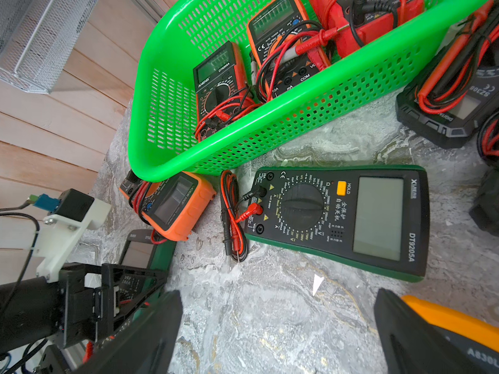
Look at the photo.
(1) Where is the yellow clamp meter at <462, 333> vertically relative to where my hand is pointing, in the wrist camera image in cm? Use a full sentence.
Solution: In the wrist view, the vertical jog that puts the tool tip in line with the yellow clamp meter at <462, 333> is 4.9 cm down.
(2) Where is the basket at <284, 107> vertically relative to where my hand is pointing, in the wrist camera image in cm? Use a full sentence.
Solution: In the wrist view, the vertical jog that puts the tool tip in line with the basket at <284, 107> is 6.5 cm up.
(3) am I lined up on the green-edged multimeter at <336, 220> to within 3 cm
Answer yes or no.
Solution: no
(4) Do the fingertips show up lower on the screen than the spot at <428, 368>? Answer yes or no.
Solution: No.
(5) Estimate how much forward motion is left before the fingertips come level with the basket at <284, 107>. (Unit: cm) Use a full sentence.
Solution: Depth-wise, along the approach, the basket at <284, 107> lies in front of the fingers by 11.2 cm.
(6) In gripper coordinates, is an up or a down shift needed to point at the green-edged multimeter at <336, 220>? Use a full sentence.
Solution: For pointing at the green-edged multimeter at <336, 220>, the required vertical shift in the end effector's frame is down.
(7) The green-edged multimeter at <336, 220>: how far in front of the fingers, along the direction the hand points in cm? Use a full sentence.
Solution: The approach-axis offset between the TCP and the green-edged multimeter at <336, 220> is 9.5 cm.
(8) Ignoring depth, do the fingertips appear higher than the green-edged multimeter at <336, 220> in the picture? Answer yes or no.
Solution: No.
